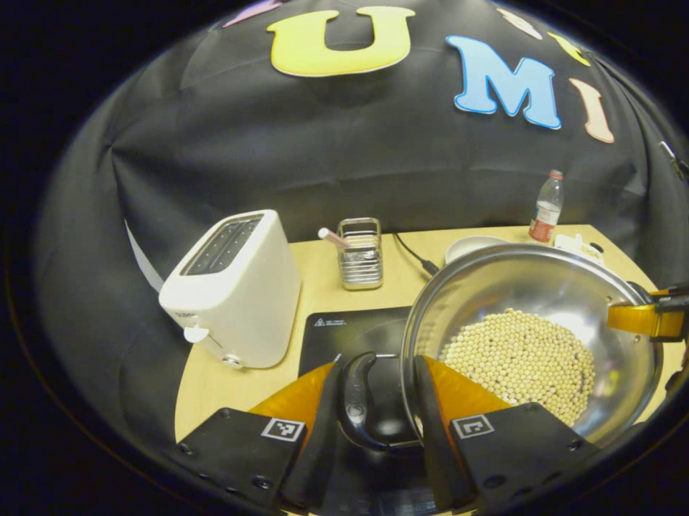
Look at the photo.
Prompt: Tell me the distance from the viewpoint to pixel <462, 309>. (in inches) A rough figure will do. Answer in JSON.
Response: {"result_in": 8}

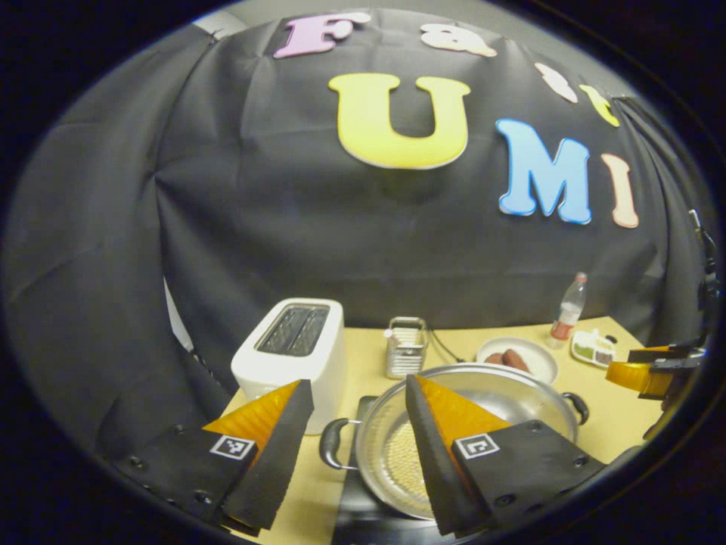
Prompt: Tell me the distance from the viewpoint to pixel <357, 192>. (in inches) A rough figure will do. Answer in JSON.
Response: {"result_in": 20}

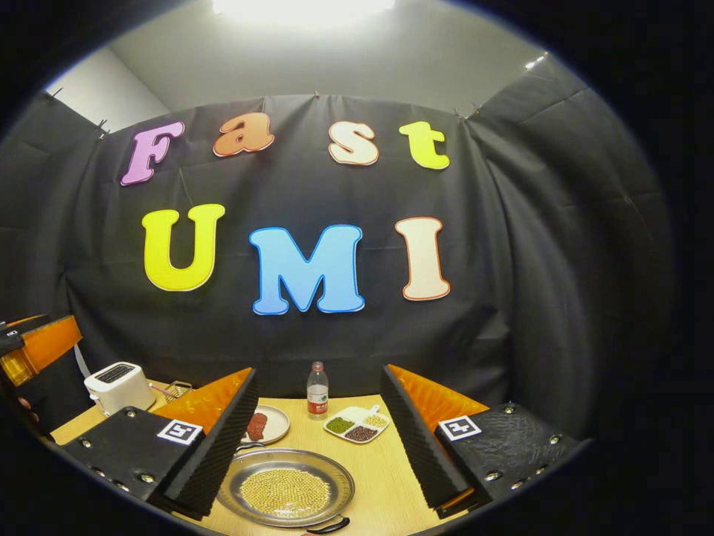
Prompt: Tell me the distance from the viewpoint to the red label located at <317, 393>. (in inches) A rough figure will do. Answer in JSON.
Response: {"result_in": 22}

